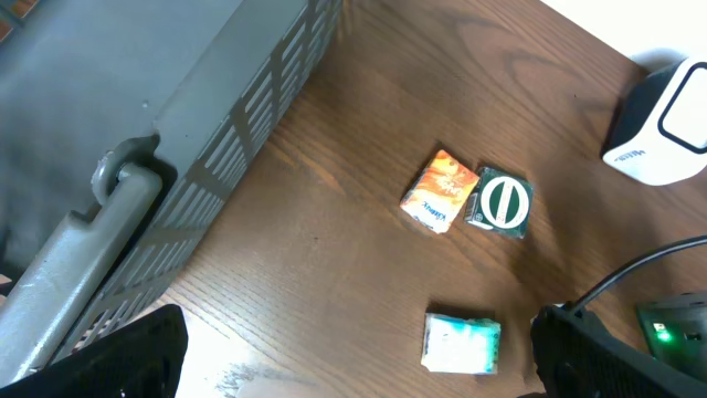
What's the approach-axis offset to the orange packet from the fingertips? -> 26.2 centimetres.
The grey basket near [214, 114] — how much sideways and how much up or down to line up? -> Left by 6.9 centimetres, up by 3.3 centimetres.
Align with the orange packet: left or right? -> Right.
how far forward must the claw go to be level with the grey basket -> 10.5 centimetres.
